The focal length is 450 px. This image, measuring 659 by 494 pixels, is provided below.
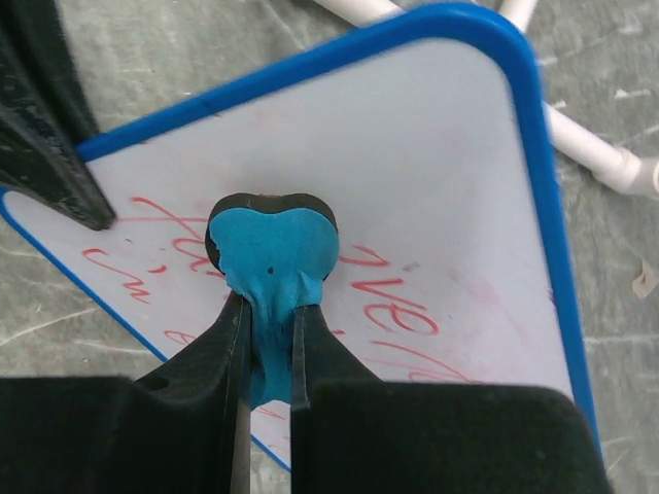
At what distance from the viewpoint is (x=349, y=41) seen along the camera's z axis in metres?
0.10

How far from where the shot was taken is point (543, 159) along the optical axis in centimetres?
10.7

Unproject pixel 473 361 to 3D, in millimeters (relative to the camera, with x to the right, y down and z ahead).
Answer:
(53, 43, 170)

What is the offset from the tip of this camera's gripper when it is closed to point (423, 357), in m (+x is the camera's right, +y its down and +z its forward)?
(0.053, 0.025, 0.026)

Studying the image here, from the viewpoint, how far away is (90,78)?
268mm

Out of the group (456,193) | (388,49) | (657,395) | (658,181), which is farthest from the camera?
(657,395)

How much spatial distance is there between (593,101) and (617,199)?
100mm

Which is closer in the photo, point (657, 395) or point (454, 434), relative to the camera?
point (454, 434)

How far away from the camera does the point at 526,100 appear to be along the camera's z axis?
0.322ft

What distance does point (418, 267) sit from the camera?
0.14 metres

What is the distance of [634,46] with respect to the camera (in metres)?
0.45

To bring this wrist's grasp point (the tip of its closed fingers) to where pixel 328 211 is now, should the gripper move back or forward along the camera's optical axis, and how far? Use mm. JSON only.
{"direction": "back", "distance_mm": 22}

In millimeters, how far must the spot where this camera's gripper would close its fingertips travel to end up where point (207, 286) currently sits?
47

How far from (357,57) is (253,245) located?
0.05 m

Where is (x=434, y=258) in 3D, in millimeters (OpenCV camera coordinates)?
(31, 4, 138)

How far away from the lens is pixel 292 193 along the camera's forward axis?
12.8 centimetres

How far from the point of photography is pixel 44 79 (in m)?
0.12

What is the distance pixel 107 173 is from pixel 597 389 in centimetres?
51.5

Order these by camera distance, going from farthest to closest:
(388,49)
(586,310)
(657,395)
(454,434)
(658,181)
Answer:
(657,395) → (586,310) → (658,181) → (388,49) → (454,434)

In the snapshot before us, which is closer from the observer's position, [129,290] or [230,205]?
[230,205]

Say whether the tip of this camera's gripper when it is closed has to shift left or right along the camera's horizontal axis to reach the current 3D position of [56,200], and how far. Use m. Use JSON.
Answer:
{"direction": "left", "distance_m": 0.080}

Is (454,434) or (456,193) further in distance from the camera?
(456,193)

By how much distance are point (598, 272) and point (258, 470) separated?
1.224 ft

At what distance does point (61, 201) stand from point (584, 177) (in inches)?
17.54

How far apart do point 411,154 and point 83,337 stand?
26.2cm

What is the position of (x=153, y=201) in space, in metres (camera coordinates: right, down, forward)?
(-0.060, -0.016, 0.149)

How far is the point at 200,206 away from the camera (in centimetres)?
14.4
